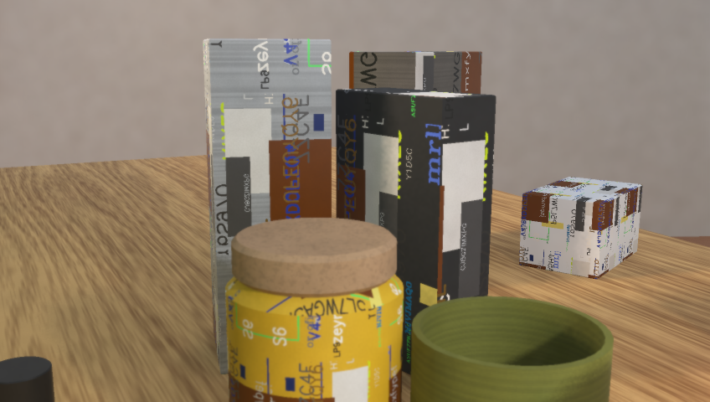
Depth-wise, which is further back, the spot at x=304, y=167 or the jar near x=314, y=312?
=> the spot at x=304, y=167
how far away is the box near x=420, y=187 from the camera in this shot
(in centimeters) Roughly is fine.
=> 42 cm
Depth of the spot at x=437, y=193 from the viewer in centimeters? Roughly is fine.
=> 41 cm
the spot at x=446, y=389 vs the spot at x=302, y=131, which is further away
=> the spot at x=302, y=131
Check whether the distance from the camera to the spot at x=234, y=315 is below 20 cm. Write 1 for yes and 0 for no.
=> 0
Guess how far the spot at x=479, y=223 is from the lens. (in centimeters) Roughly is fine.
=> 43 cm
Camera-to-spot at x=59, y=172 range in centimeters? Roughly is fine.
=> 117 cm
